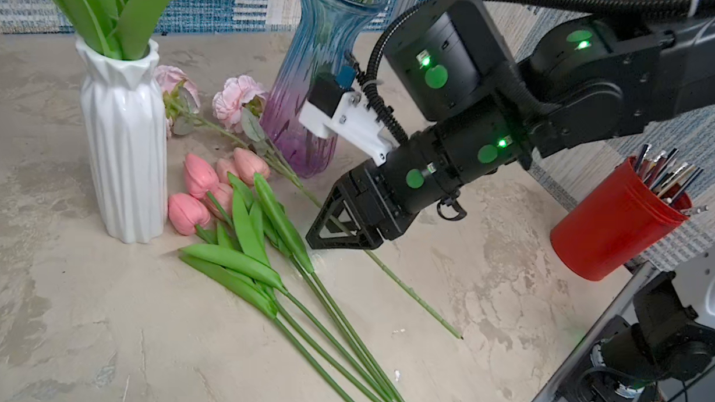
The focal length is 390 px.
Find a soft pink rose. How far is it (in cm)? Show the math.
Pixel: (243, 88)
Edges: (222, 124), (256, 81)
Size in the image = sqrt((256 - 222)**2 + (124 - 81)**2) = 55 px
True size ~ 7.0 cm
Depth = focal length * true size / size in the image = 390 * 7.0 / 55 = 49.6 cm
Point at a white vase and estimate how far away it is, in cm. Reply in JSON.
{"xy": [119, 95], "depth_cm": 27.7}
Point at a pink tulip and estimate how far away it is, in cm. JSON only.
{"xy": [188, 214], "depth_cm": 39.5}
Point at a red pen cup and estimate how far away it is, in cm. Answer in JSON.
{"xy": [619, 219], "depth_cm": 55.5}
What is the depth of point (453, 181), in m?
0.315
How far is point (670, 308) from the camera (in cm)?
41.7
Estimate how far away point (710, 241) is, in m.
0.647
